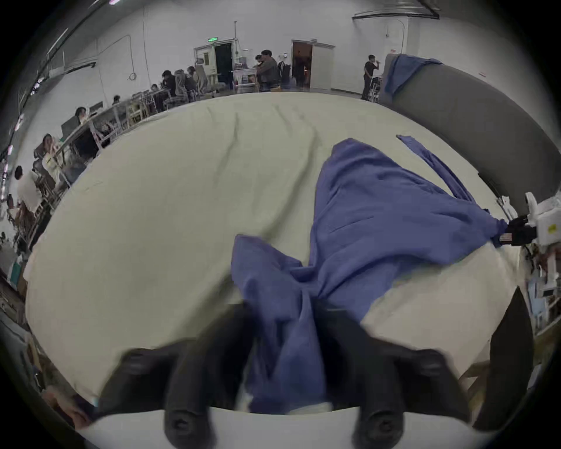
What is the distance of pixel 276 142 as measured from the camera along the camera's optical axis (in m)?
0.316

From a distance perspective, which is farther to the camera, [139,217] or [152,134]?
[152,134]

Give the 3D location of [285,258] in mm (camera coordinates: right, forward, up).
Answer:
(4, 165, -33)

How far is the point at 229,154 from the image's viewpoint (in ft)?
0.942

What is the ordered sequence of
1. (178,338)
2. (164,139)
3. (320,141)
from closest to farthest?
(178,338) → (320,141) → (164,139)

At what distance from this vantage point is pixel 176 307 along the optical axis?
122mm

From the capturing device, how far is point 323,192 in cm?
21.4

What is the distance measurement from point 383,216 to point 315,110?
1.748 ft

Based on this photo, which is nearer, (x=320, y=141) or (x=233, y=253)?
(x=233, y=253)

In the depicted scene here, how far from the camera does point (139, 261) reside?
0.489 ft

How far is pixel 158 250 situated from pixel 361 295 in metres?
0.226

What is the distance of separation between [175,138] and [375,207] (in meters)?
0.512

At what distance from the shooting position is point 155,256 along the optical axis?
155mm

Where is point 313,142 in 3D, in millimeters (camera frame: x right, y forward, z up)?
(69, 321, 174)

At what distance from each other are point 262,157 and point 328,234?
184 millimetres

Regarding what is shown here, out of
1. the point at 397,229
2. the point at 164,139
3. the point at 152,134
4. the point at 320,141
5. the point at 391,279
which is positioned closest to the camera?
the point at 391,279

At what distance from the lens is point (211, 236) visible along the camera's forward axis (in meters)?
0.174

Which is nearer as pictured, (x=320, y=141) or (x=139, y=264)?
(x=139, y=264)

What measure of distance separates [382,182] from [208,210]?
264mm

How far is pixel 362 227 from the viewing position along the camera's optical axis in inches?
7.04

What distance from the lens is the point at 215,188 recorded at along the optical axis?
0.740ft

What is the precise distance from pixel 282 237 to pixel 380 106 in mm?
1386

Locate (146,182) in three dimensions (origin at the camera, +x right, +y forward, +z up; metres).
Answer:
(-0.257, 0.245, 0.081)
